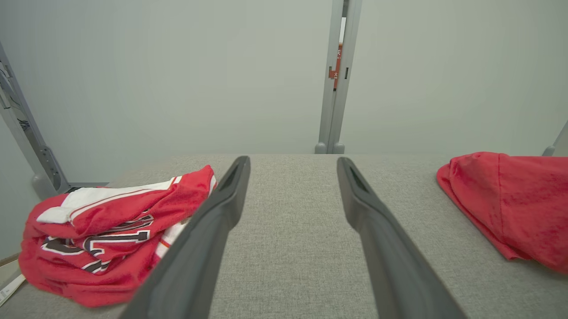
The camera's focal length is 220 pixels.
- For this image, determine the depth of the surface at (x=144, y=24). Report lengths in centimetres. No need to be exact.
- The depth is 57 cm.
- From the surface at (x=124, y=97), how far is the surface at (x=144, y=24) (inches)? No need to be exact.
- ~9 in
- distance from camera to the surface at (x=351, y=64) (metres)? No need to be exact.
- Roughly 0.65 m.
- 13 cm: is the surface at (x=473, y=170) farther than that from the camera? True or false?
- True
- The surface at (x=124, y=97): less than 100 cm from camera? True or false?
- True
